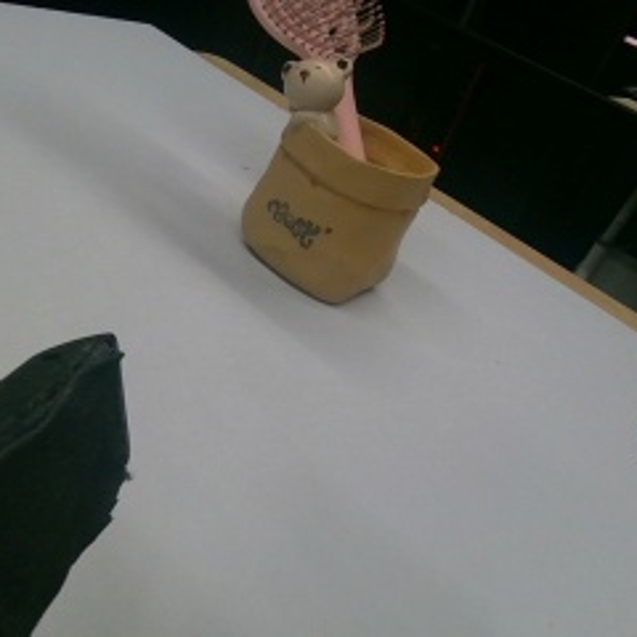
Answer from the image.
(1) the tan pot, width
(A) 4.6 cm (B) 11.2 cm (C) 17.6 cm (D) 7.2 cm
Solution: (D) 7.2 cm
